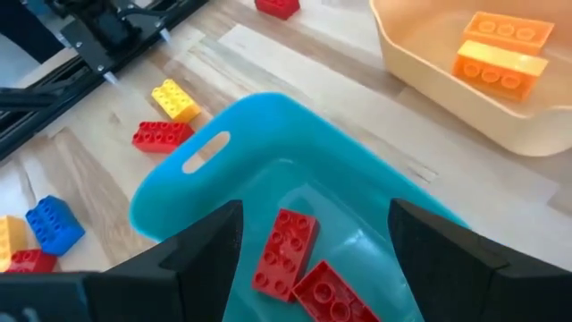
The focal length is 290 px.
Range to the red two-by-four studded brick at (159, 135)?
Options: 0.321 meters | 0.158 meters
0.321 meters
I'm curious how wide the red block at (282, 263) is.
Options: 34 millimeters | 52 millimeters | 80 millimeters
34 millimeters
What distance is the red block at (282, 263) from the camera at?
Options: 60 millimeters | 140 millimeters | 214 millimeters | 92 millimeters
214 millimeters
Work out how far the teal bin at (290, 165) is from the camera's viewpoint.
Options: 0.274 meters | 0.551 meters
0.274 meters
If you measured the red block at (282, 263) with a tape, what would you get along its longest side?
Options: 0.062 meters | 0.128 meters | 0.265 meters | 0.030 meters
0.062 meters
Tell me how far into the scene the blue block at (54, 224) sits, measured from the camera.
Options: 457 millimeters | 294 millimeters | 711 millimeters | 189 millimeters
294 millimeters
